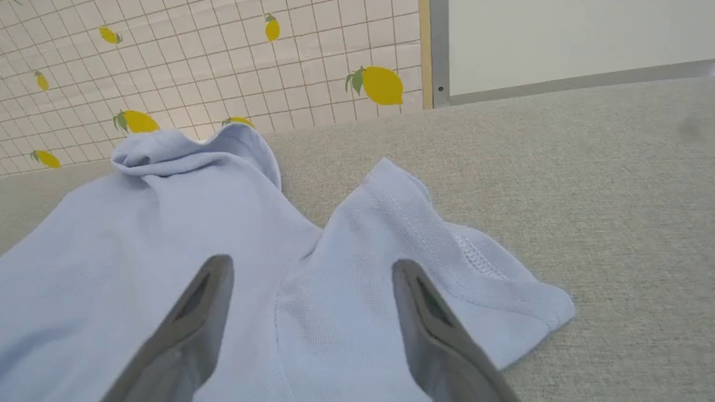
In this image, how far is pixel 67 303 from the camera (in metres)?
0.204

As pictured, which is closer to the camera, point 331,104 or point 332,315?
point 332,315

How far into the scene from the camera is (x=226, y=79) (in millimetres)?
895

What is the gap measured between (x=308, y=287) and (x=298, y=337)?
2.4cm

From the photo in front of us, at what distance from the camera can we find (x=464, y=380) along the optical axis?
0.236ft

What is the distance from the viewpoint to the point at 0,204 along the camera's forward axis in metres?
0.381

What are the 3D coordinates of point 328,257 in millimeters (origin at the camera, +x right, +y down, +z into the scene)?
(-14, 28, 197)

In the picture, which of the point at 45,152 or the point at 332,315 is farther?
the point at 45,152

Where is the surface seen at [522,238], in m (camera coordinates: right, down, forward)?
(0.089, 0.021, 0.234)

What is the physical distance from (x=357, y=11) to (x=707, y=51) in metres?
0.834

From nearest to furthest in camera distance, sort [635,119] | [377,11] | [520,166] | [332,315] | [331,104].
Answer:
[332,315] → [520,166] → [635,119] → [377,11] → [331,104]

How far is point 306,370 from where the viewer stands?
0.158m

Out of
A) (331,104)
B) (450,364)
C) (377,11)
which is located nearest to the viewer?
(450,364)

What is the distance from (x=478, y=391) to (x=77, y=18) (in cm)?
105.9

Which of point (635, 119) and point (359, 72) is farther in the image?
point (359, 72)

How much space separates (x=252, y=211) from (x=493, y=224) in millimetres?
150

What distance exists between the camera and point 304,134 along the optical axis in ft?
1.320

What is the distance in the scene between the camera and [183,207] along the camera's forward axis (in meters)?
0.269

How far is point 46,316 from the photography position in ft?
0.638

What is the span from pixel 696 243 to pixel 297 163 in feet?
0.850

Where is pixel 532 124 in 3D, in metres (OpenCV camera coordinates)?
(0.137, -0.060, 0.347)

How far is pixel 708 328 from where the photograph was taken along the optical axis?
0.591 feet

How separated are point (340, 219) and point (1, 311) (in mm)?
199
